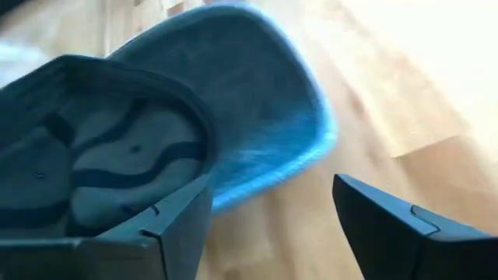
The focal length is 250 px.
[INFO] depth reading for the brim seen at (x=257, y=108): 0.18m
[INFO] the spot at pixel (x=309, y=251) z distance from camera: 0.14m
[INFO] closer one (the spot at pixel (x=439, y=139), the spot at pixel (x=336, y=46)): the spot at pixel (x=439, y=139)
